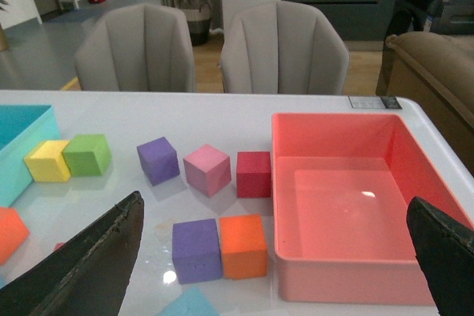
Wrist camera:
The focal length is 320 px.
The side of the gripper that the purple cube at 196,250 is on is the left.
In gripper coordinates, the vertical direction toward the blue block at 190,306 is down.
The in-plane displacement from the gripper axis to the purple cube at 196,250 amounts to 7.8 cm to the left and 27.2 cm down.
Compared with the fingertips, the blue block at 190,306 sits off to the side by 7.9 cm to the left.
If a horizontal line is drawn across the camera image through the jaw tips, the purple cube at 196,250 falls below it.
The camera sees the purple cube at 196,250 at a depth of 41.7 cm.
